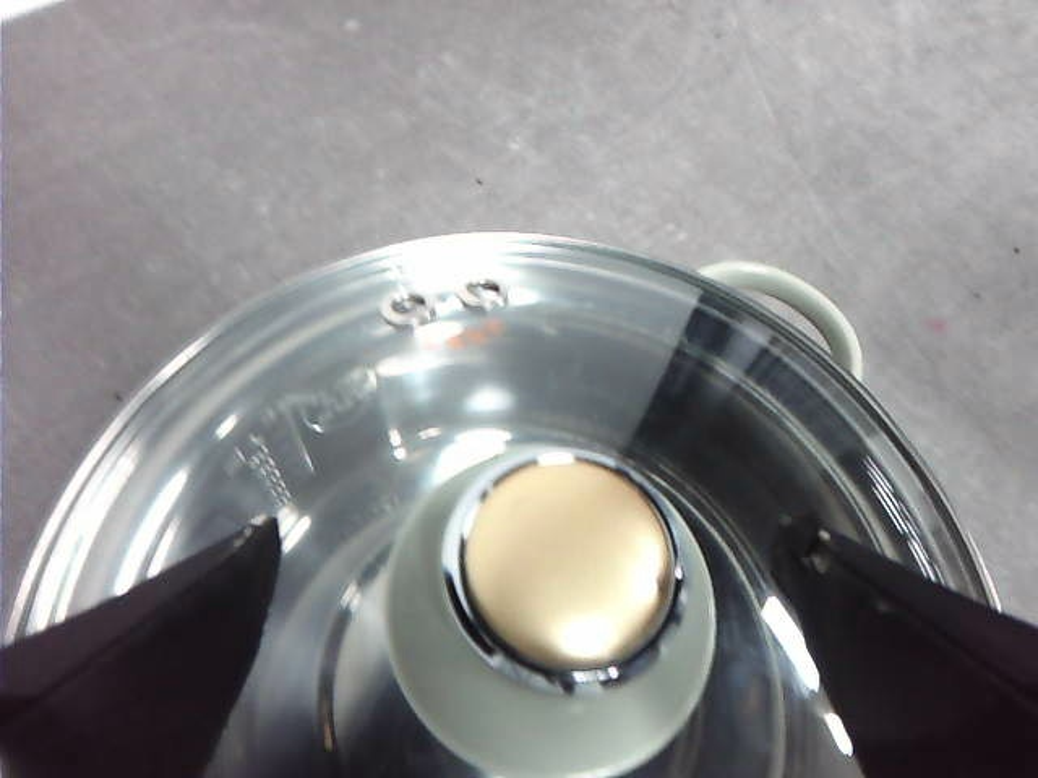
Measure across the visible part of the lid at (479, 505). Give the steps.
True size ≈ 23.9 cm
Opposite edges: (57, 505), (946, 505)
Apparent size = 946 - 57 = 889 px
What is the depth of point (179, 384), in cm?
20.5
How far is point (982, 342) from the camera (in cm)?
41.9
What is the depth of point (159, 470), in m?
0.20
